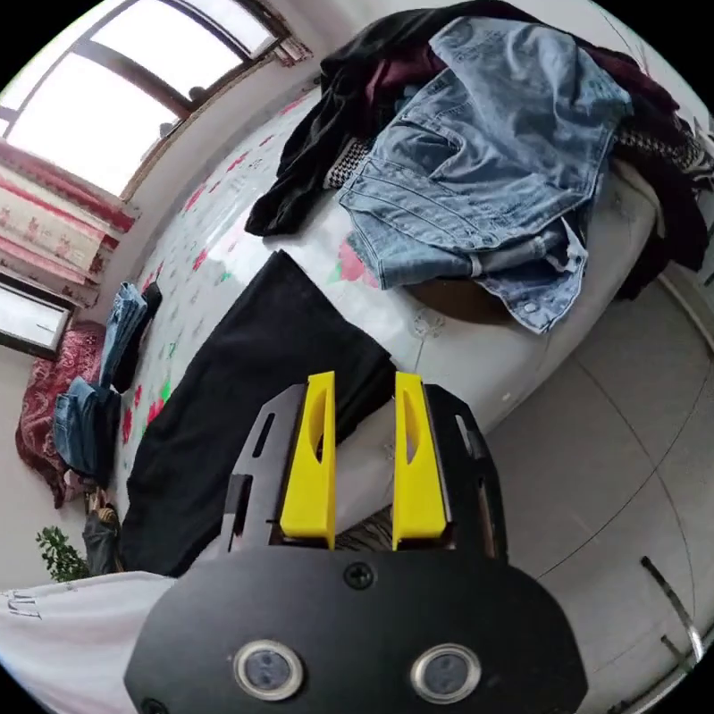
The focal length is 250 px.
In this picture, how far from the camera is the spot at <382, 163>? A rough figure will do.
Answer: About 24 cm from the camera.
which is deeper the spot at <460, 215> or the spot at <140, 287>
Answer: The spot at <140, 287>.
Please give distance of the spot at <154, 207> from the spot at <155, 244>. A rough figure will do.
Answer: Roughly 23 cm.
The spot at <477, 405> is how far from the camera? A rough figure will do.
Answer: I'd say 17 cm.
